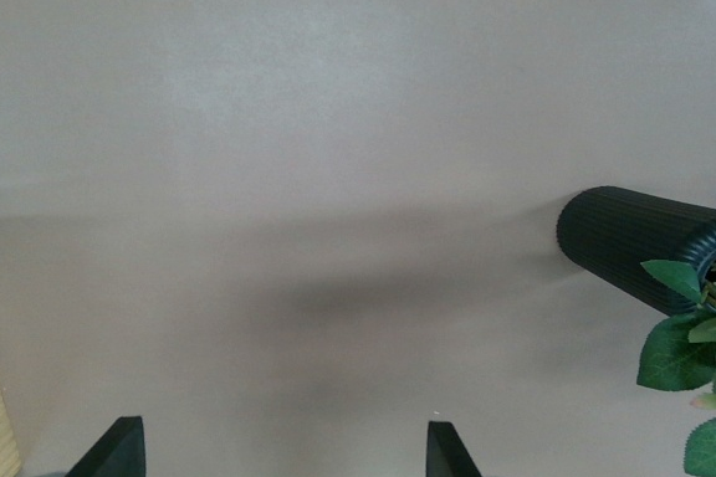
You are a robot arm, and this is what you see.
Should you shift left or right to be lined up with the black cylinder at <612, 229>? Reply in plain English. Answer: Compared with the jaws, the black cylinder at <612, 229> is off to the right.
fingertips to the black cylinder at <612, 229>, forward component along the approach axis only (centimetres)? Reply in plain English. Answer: Measured along the approach axis, the fingertips are short of the black cylinder at <612, 229> by 28.5 cm.
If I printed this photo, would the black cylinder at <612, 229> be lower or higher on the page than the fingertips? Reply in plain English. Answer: In the photo, the black cylinder at <612, 229> appears higher than the fingertips.
